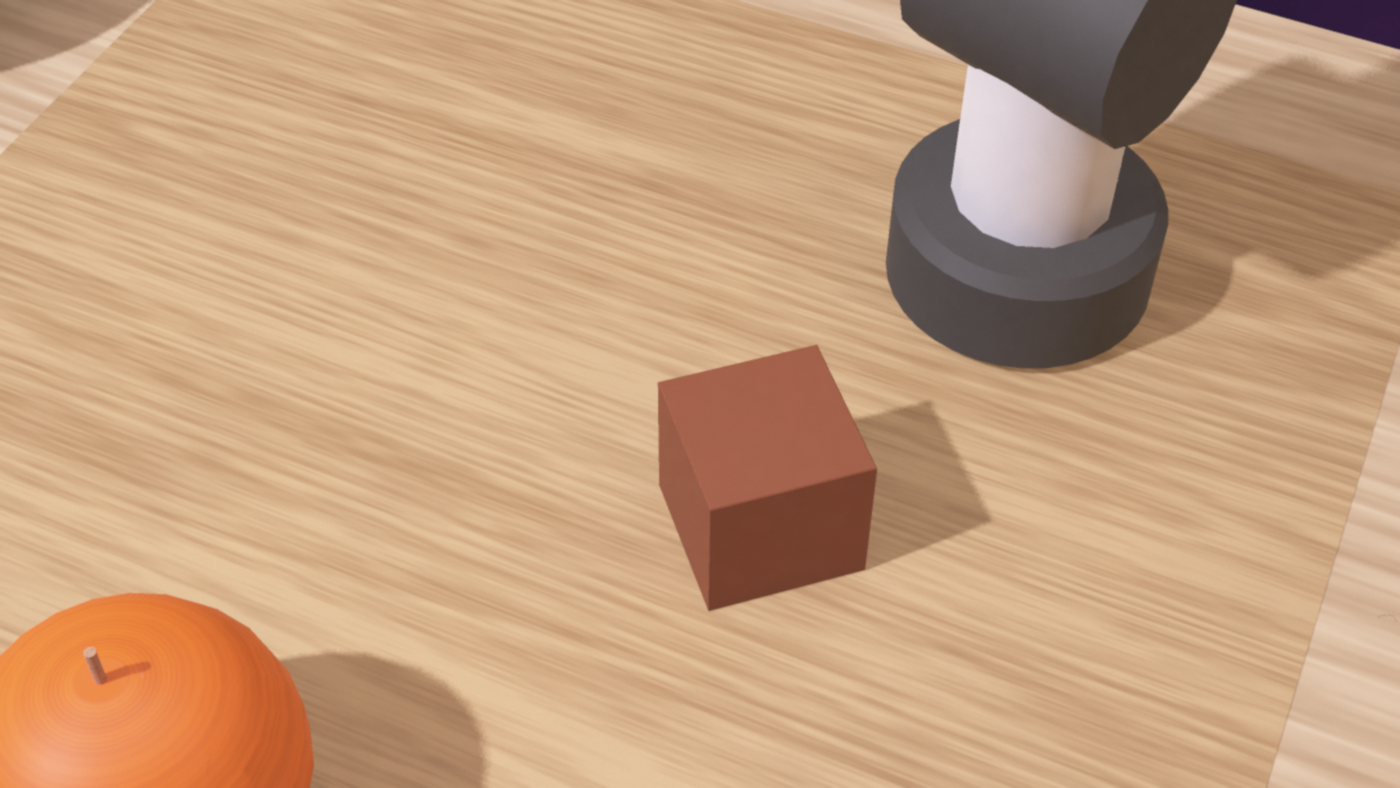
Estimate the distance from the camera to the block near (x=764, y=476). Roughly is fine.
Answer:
47 cm.
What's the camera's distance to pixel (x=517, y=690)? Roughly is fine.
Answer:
48 cm.
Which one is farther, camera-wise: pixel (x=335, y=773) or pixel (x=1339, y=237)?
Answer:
Pixel (x=1339, y=237).
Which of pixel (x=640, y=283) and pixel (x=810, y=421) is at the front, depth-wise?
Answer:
Pixel (x=810, y=421).
